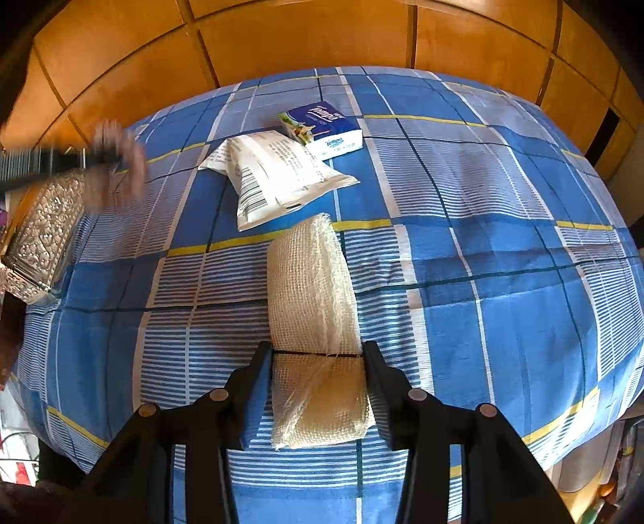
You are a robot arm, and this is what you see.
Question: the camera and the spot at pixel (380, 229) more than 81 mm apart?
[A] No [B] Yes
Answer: B

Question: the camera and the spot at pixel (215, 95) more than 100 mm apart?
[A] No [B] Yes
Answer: B

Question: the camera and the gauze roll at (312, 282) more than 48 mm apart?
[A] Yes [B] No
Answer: A

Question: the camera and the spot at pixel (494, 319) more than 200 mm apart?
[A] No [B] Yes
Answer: A

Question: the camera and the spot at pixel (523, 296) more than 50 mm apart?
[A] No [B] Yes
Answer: B

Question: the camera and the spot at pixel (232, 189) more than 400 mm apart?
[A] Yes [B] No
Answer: B

